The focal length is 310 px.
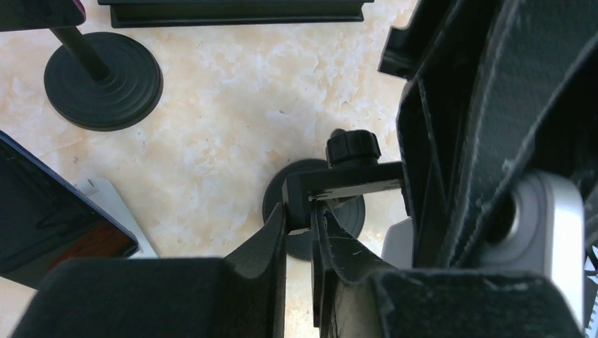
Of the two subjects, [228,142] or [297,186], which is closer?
[297,186]

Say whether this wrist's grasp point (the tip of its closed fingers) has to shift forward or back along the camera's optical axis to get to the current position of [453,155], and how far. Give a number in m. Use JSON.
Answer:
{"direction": "back", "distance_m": 0.056}

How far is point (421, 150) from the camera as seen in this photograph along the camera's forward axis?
115mm

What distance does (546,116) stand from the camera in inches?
2.64

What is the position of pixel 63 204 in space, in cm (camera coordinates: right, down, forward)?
(-15.8, 2.3, 19.7)

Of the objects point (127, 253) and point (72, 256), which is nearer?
point (72, 256)

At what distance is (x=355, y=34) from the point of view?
1.359 ft

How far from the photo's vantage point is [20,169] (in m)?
0.171

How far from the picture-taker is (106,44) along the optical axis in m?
0.327

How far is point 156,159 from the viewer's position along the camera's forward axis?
325 mm

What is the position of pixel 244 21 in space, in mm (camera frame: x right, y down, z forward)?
(-75, -186, 382)

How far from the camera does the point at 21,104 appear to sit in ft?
1.024

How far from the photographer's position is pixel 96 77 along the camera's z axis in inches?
12.15

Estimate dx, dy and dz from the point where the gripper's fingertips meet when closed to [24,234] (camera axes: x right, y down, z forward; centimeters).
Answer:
(-18.0, 2.3, 4.5)

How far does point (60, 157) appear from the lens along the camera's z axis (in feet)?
1.008

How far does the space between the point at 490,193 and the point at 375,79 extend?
1.171ft

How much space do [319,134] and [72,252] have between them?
0.854 ft

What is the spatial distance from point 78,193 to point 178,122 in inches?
6.04

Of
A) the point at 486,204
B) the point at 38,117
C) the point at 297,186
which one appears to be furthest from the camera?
the point at 38,117

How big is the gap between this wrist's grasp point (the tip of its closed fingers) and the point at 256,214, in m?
0.192

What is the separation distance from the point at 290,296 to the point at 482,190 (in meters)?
0.284

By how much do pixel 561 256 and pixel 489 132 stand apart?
0.029 meters

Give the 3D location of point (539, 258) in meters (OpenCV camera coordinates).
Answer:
(0.049, 0.019, 0.062)

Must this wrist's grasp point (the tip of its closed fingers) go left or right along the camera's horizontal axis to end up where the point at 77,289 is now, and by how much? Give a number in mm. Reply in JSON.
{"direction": "left", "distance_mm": 24}

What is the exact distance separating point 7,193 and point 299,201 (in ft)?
0.575

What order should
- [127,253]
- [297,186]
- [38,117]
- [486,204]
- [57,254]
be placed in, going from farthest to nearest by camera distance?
[38,117] → [127,253] → [57,254] → [297,186] → [486,204]

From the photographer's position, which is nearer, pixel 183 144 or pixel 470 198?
pixel 470 198
